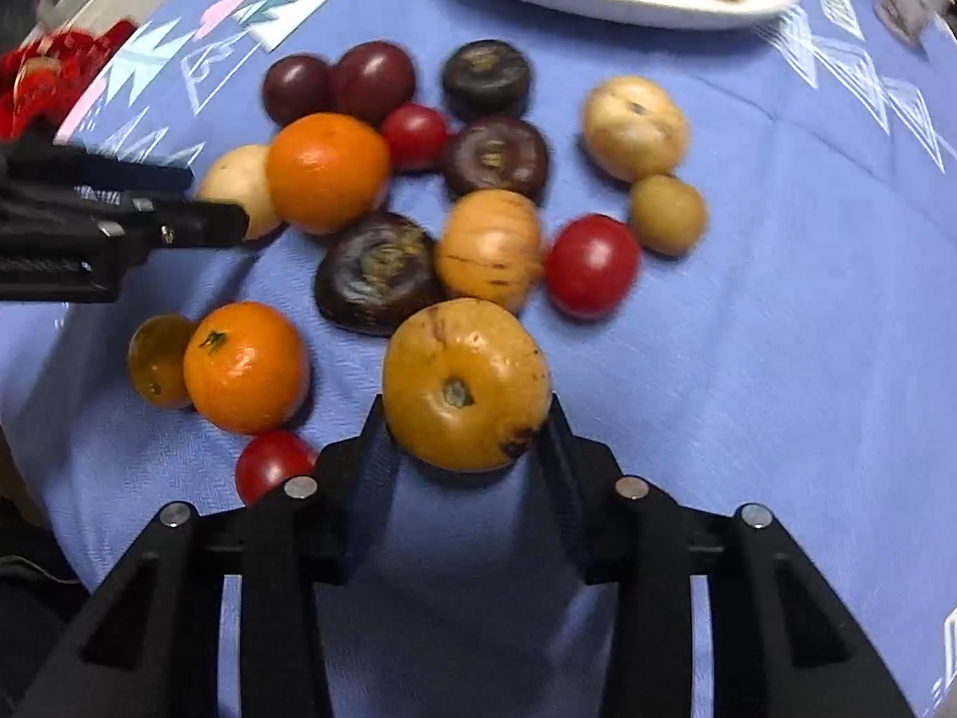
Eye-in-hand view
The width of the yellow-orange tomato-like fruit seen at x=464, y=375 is 4 cm.
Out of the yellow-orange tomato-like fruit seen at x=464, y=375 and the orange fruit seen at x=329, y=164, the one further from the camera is the orange fruit.
